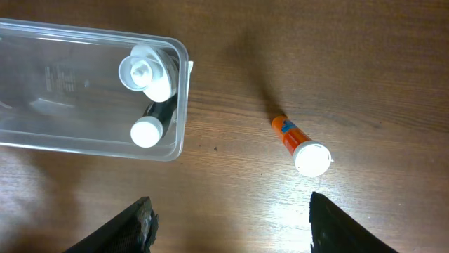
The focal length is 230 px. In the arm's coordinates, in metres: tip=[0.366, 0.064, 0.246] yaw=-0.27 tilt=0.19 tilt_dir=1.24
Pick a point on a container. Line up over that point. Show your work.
Container: pixel (184, 91)
Going straight down, the gripper lands at: (221, 108)
Error right in the image: about -0.040 m
Error up in the image: about 0.033 m
Image right, in the arm's axes = (cos(yaw), sin(yaw)) = (cos(-0.27), sin(-0.27)) = (0.964, -0.267)
Image up, in the arm's axes = (-sin(yaw), cos(yaw)) = (0.267, 0.964)
Move = error right * image right + error up * image up = -0.040 * (0.964, -0.267) + 0.033 * (0.267, 0.964) = (-0.030, 0.042) m
Target = tip + move = (0.366, 0.064) + (-0.030, 0.042) = (0.336, 0.106) m
Distance to move = sqrt((-0.030)^2 + 0.042^2) = 0.052 m
Lined up to begin with (within 0.02 m)? 0.052 >= 0.02, so no
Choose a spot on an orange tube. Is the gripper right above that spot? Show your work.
Orange tube: pixel (298, 141)
Going straight down, the gripper lands at: (221, 108)
Error right in the image: about 0.080 m
Error up in the image: about -0.017 m
Image right, in the arm's axes = (cos(yaw), sin(yaw)) = (cos(-0.27), sin(-0.27)) = (0.964, -0.267)
Image up, in the arm's axes = (-sin(yaw), cos(yaw)) = (0.267, 0.964)
Move = error right * image right + error up * image up = 0.080 * (0.964, -0.267) + (-0.017) * (0.267, 0.964) = (0.073, -0.038) m
Target = tip + move = (0.366, 0.064) + (0.073, -0.038) = (0.439, 0.026) m
Distance to move = sqrt(0.073^2 + (-0.038)^2) = 0.082 m
Lined up (within 0.02 m)? 0.082 >= 0.02, so no
